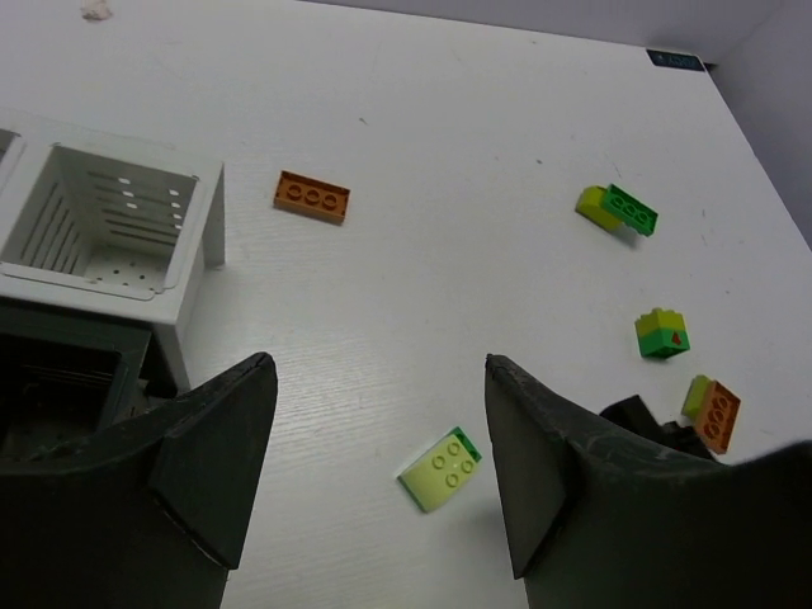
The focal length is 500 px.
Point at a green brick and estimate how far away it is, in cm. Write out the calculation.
Position in the image: (638, 216)
Opposite edges: (605, 194), (654, 227)
Size in the image = √((654 - 605)² + (227 - 194)²) = 59 px
True size ≈ 6.5 cm
Distance from the camera = focal length · true size / size in the image = 500 · 6.5 / 59 = 55.1 cm
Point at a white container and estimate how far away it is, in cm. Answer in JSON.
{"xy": [111, 218], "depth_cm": 32.7}
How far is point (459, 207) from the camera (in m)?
0.504
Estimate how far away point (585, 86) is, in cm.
65.1
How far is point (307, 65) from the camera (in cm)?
51.8
